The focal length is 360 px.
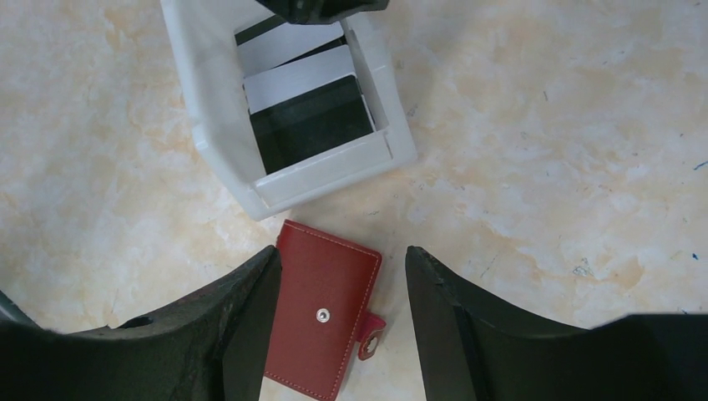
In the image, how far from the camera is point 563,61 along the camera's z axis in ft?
0.82

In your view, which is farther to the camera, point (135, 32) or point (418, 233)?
point (135, 32)

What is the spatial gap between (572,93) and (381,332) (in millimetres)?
206

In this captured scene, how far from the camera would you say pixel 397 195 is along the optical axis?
260mm

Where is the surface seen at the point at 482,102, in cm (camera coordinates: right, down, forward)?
(9.1, -7.2, 25.7)

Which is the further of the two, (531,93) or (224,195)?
(224,195)

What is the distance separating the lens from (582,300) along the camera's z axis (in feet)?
0.73

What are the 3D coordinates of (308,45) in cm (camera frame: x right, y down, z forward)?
(-3.6, -12.2, 28.0)

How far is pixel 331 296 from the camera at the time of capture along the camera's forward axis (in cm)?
24.1

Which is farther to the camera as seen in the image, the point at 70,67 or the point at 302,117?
the point at 70,67

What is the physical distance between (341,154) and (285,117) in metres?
0.07

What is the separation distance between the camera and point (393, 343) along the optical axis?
245 millimetres

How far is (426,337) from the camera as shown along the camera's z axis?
11.2 centimetres

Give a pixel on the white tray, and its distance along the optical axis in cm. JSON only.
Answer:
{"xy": [216, 125], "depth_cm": 22.9}

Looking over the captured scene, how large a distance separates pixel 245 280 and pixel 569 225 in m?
0.21

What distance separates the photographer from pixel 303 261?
0.812 feet

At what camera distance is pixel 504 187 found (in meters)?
0.24

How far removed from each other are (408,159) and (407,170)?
27 millimetres

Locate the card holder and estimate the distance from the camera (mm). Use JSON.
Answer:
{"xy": [321, 321], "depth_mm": 239}
